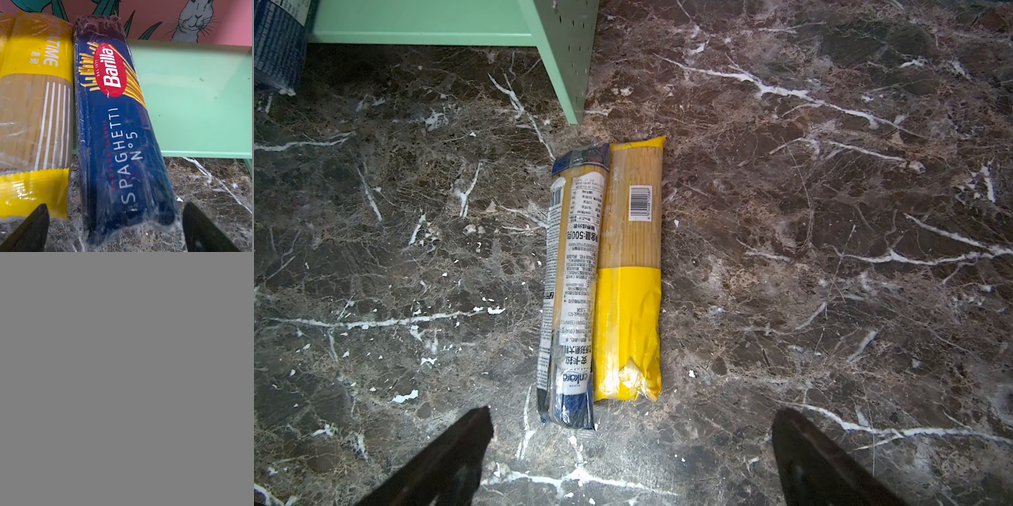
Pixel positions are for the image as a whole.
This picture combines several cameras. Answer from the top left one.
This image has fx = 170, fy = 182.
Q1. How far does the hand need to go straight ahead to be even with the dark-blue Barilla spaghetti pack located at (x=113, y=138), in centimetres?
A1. Around 4.7 cm

